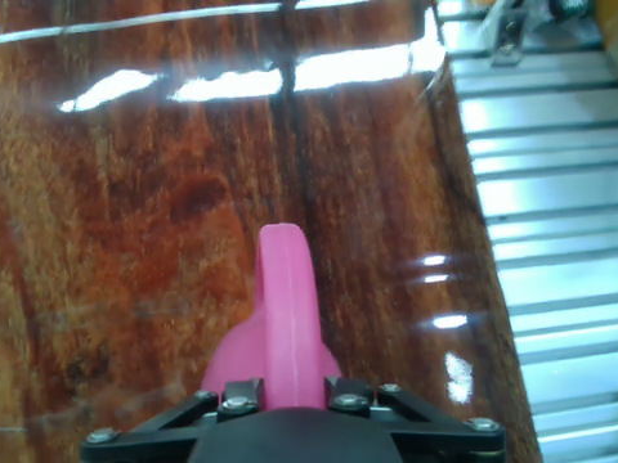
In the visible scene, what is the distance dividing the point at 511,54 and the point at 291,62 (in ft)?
0.677

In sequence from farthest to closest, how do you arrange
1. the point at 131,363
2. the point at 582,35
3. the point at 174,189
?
1. the point at 582,35
2. the point at 174,189
3. the point at 131,363

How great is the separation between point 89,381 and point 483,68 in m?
0.437

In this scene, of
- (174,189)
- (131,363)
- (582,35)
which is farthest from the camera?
(582,35)

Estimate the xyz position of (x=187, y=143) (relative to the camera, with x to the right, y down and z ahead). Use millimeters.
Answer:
(-105, -76, 499)

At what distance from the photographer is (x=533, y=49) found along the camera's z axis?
0.556m

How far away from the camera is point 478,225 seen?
1.669 ft

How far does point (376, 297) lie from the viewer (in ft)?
1.588

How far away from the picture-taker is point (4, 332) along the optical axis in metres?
0.448

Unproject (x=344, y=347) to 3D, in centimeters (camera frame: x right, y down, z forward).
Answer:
(2.9, 9.4, 47.2)

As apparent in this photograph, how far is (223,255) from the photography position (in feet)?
1.571

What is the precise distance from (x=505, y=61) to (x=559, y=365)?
0.278 meters

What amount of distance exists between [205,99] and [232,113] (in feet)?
0.088

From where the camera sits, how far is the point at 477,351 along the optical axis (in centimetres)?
48.2

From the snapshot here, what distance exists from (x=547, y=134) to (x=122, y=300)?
40.1 centimetres

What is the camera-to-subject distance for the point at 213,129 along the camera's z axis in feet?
1.653

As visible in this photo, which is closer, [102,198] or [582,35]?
[102,198]

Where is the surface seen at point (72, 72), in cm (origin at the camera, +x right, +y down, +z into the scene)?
(-20.5, -13.8, 50.3)

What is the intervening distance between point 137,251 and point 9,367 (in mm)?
127

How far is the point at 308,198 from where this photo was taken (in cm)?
49.8

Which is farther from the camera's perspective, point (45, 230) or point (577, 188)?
point (577, 188)

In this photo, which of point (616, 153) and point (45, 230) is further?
point (616, 153)

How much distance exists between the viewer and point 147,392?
0.448 m
